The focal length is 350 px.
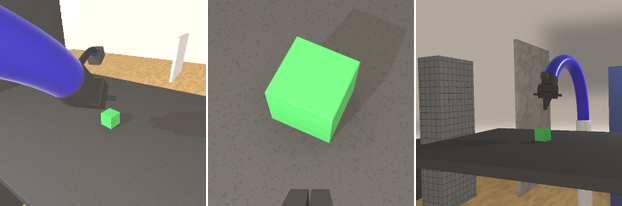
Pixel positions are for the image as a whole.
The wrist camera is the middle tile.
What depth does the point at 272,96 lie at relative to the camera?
0.221 metres

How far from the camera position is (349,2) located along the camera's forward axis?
30.6cm

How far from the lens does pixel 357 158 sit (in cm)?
25.1

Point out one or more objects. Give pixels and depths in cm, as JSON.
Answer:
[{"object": "block", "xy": [311, 88], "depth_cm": 22.2}]

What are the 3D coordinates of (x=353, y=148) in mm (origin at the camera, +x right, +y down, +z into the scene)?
(31, 32, 254)

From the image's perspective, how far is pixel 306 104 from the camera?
8.55 inches

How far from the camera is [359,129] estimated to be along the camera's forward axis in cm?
25.9

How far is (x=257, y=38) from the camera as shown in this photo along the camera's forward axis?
0.291 meters

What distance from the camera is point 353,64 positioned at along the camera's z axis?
0.749 ft

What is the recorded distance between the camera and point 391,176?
245 millimetres

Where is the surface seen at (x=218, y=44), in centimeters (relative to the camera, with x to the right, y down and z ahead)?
(-7.3, -4.7, 28.9)
